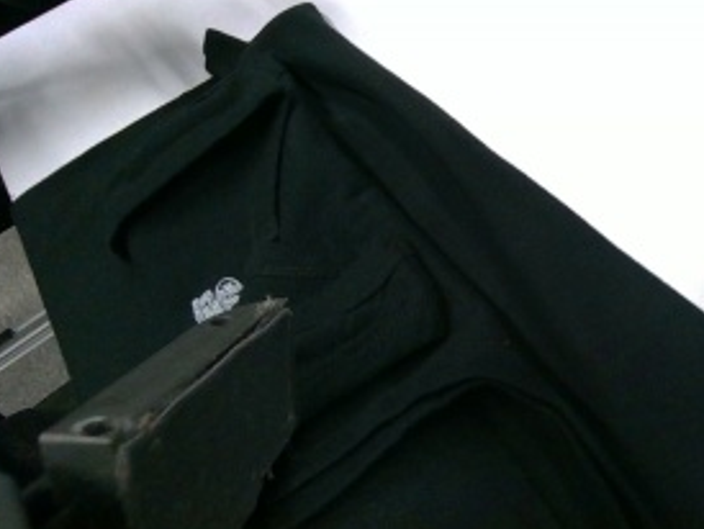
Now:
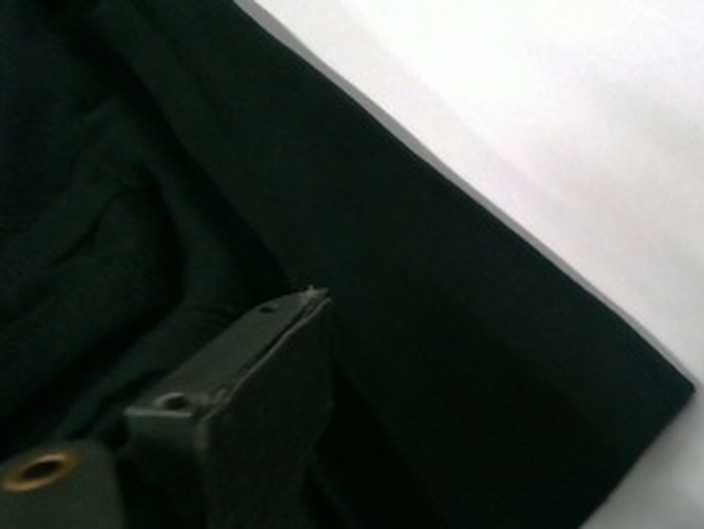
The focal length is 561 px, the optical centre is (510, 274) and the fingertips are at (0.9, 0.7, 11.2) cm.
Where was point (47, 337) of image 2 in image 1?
[366, 354]
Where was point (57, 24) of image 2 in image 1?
[327, 131]
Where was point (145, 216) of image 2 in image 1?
[422, 274]
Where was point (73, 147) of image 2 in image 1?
[349, 221]
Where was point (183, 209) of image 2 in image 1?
[444, 271]
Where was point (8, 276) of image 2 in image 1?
[333, 309]
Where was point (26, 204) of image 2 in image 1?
[323, 259]
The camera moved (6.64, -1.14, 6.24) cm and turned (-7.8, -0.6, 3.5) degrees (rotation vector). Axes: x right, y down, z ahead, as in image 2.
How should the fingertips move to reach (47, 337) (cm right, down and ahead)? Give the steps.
Match in image 1: (366, 354)
Lens distortion: small
Without the rotation = (366, 354) rotated by (7.8, 0.6, -3.5) degrees = (377, 285)
Disparity in x = 377 - 47 = 330 px
Pixels from centre = 377 - 510 = -133 px
Depth = (focal length * move right - pixels from centre * move ahead) / disparity = (561 * 6.64 - (-133) * 6.24) / 330 = (3725.04 - (-829.92)) / 330 = 4554.96 / 330 = 13.8 cm
Right of the camera = (x - centre x) * depth / focal length = (47 - 510) * 13.8 / 561 = -11.4 cm
Down from the camera = (y - centre y) * depth / focal length = (337 - 274) * 13.8 / 561 = 1.5 cm
Offset = (right, down, depth) - fingertips = (-11.4, 1.5, 13.8) - (0.9, 0.7, 11.2) = (-12.3, 0.8, 2.6) cm
Between the fingers? no
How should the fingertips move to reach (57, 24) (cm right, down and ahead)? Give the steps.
Match in image 1: (327, 131)
Lens distortion: small
Without the rotation = (327, 131) rotated by (7.8, 0.6, -3.5) degrees = (314, 59)
Disparity in x = 314 - 57 = 257 px
Pixels from centre = 314 - 510 = -196 px
Depth = (focal length * move right - pixels from centre * move ahead) / disparity = (561 * 6.64 - (-196) * 6.24) / 257 = (3725.04 - (-1223.04)) / 257 = 4948.08 / 257 = 19.3 cm
Right of the camera: about -15.8 cm
Down from the camera: about -8.7 cm
Offset = (right, down, depth) - fingertips = (-15.8, -8.7, 19.3) - (0.9, 0.7, 11.2) = (-16.7, -9.4, 8.1) cm
Between the fingers? no
